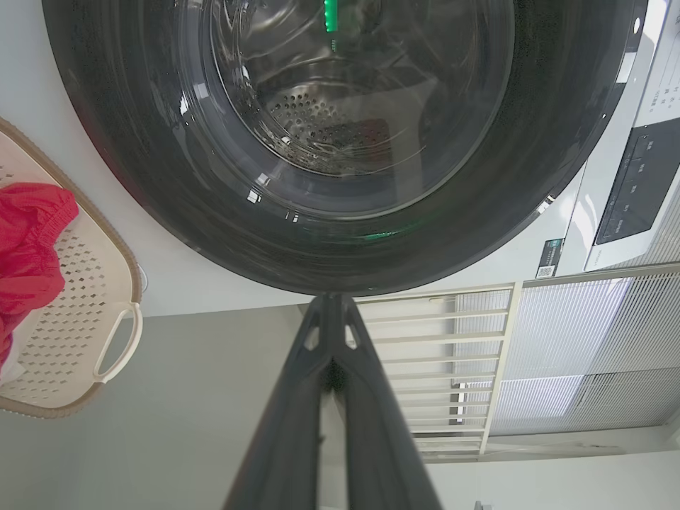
Which has more distance from the camera: the point at <49, 232> or the point at <610, 406>?
=> the point at <610, 406>
I'm wondering how far the point at <49, 232> is from the point at <368, 210>.
=> 14.6 inches
is the point at <18, 198> more distant from the lens than the point at <228, 378>
(yes/no)
=> no
Guess how far the point at <610, 369> is from the lens.
=> 80.2 inches
dist the point at <610, 369> to the point at <472, 367>?
=> 33.9 inches
depth of the point at <472, 367>
=> 79.1 inches
For this image, determine the depth of the point at <368, 210>.
=> 17.1 inches
How far would I have to move to get from the point at <228, 378> to the point at <18, 198> in a straight line?
=> 32.4 inches
